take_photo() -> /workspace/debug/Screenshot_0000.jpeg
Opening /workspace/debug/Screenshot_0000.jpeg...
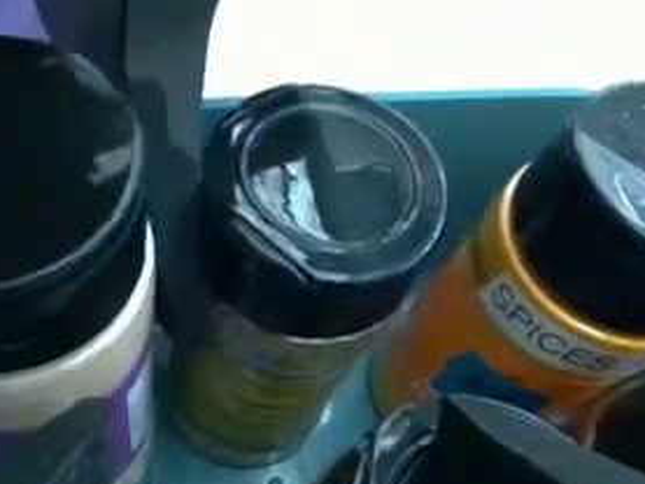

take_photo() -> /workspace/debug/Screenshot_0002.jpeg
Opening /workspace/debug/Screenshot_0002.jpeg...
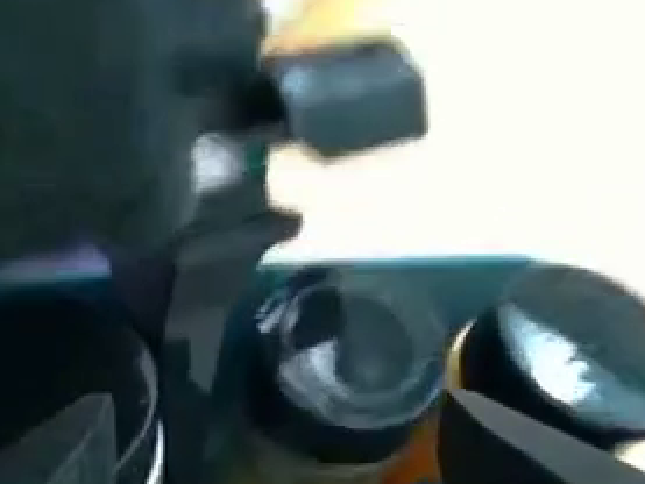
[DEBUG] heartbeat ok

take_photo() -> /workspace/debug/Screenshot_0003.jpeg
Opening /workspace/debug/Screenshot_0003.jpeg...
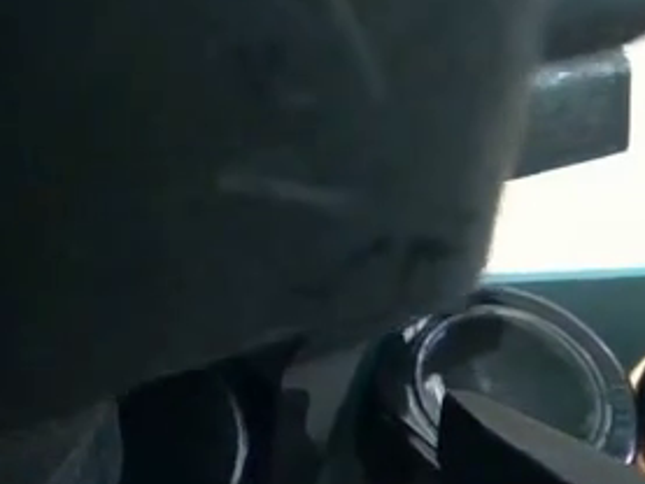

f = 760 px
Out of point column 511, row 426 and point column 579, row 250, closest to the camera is point column 511, row 426.
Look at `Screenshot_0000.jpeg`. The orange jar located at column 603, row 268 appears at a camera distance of 14.4 cm.
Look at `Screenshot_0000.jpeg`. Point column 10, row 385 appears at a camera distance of 9.8 cm.
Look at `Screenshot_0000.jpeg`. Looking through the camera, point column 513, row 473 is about 8.7 cm away.
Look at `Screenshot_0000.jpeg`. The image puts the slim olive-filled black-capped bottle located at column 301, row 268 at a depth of 12.4 cm.
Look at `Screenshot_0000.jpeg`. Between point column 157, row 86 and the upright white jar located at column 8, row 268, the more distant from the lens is point column 157, row 86.
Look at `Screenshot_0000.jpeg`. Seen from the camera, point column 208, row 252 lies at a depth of 13.5 cm.
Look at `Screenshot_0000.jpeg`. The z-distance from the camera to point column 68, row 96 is 9.9 cm.
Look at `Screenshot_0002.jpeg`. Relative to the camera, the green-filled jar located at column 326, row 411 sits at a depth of 15.8 cm.
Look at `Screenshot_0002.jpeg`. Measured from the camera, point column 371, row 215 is 34.5 cm away.
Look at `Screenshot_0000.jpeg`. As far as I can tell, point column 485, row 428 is 9.4 cm from the camera.
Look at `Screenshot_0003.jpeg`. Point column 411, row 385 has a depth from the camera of 12.9 cm.
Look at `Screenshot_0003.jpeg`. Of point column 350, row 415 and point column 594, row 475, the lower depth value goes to point column 594, row 475.
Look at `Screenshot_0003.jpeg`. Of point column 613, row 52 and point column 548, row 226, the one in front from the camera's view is point column 613, row 52.
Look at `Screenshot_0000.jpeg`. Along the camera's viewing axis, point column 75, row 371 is 10.2 cm out.
